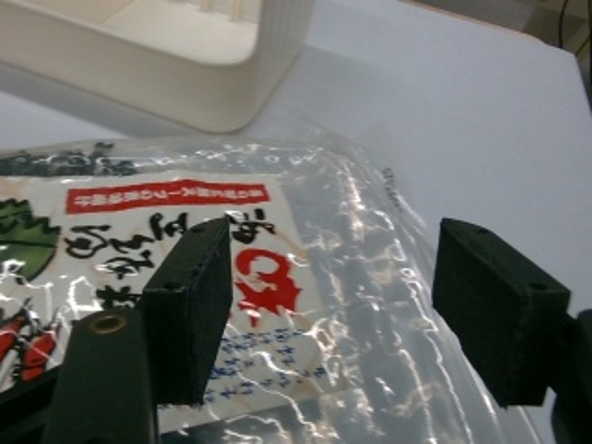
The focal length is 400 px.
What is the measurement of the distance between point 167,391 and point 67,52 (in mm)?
198

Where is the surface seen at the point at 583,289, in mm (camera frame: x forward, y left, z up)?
(194, -141, -33)

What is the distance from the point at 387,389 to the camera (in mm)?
152

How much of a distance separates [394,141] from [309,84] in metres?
0.071

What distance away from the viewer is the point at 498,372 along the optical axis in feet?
0.244

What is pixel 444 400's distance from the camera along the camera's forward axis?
15.3 cm

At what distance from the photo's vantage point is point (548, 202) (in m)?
0.228

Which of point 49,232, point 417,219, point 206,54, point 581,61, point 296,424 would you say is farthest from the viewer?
point 581,61

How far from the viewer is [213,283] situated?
84mm

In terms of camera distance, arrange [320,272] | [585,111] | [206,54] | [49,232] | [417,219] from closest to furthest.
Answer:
[49,232] < [320,272] < [417,219] < [206,54] < [585,111]

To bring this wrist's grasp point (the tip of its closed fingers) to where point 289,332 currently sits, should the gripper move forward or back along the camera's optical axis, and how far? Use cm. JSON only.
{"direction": "forward", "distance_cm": 2.2}

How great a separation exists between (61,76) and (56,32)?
0.109 feet

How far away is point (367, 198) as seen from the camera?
211 millimetres

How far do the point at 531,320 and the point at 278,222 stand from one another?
108mm

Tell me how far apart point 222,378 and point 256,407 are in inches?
0.52

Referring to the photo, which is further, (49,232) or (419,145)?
(419,145)

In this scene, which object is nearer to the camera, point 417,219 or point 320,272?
point 320,272

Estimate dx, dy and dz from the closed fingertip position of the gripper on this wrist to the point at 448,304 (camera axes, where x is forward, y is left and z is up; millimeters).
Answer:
(-20, -26, -13)

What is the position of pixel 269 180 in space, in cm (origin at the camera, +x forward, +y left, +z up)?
(18.2, 1.2, 1.9)

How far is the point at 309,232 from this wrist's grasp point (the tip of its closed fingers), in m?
0.080

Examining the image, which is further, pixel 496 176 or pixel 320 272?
pixel 496 176

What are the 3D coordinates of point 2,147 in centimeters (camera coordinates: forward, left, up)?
(19.9, 14.5, 3.7)

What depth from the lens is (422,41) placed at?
32.5 cm

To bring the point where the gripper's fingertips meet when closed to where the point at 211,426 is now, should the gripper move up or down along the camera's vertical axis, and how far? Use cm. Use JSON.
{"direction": "down", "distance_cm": 5.2}

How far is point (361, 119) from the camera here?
0.824 feet

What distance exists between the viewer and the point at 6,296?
128mm

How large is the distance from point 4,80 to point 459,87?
11.52 inches
